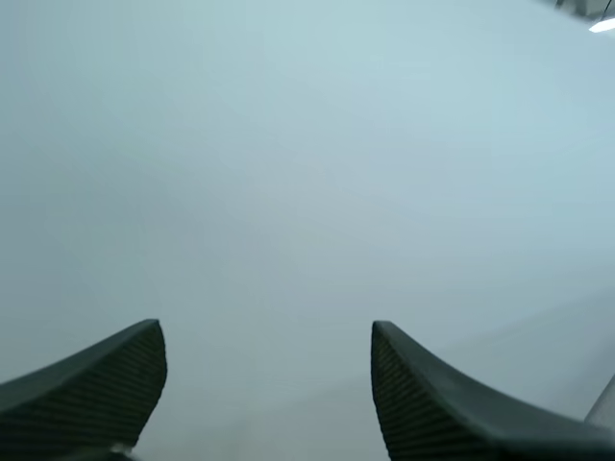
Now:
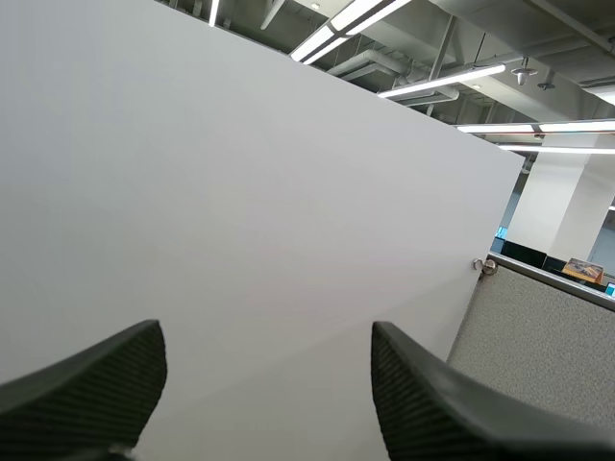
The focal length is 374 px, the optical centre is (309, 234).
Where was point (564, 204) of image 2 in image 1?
out of view
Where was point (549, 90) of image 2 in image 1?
out of view
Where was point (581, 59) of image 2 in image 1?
out of view
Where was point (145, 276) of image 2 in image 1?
[262, 245]
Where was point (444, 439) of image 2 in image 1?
on the gripper
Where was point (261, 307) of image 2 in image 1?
[394, 293]
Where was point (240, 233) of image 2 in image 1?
[380, 199]
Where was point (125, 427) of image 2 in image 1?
on the gripper
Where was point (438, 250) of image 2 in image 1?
out of view
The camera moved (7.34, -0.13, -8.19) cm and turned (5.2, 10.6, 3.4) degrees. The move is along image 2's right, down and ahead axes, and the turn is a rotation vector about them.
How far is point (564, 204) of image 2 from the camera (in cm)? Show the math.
Match in image 1: out of view, so can't triangulate
Estimated depth ≈ 342.7 cm
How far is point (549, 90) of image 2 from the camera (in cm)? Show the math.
Match in image 1: out of view, so can't triangulate
Estimated depth ≈ 325.4 cm
